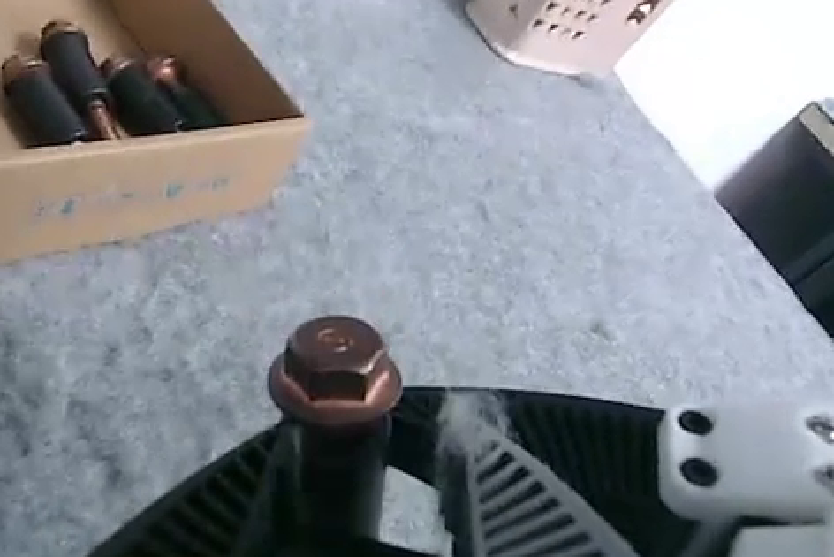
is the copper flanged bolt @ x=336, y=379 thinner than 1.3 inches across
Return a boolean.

true

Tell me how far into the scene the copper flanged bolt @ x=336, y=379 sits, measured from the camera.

around 4.7 inches

